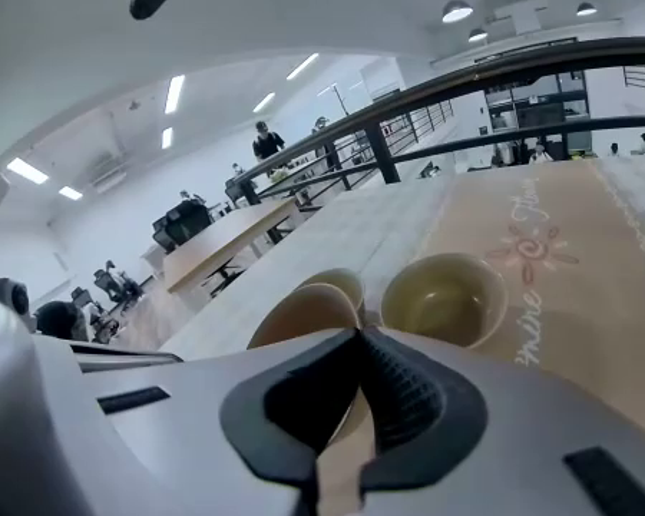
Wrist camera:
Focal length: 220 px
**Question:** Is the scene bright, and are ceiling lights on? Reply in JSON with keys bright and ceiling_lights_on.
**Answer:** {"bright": true, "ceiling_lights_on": true}

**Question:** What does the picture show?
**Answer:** A gripper with black fingertips is at some cup-like containers on a table with a tan printed runner, with a bright office space behind a dark railing.

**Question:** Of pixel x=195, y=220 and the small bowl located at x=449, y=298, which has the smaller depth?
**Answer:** the small bowl located at x=449, y=298

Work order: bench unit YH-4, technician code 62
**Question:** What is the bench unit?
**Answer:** YH-4

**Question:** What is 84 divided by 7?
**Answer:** 84 divided by 7 is 12.

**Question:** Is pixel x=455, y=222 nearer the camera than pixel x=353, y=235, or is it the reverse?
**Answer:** pixel x=455, y=222

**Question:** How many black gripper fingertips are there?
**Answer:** Two

